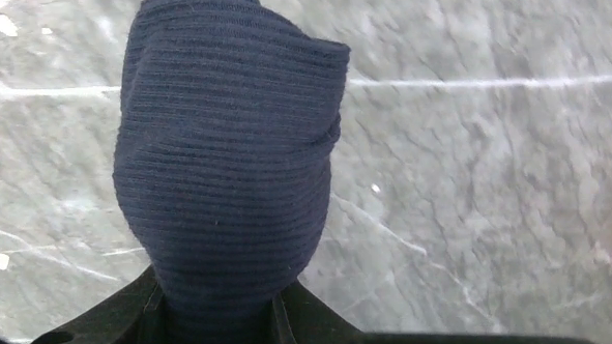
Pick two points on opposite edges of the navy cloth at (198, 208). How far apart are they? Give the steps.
Actual size ≈ 4.5 cm
Endpoints: (117, 198), (324, 224)
Size in the image = √((324 - 117)² + (224 - 198)²) = 209 px
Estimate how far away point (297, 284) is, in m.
0.106
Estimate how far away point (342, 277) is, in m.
0.230
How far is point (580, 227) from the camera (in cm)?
23.0
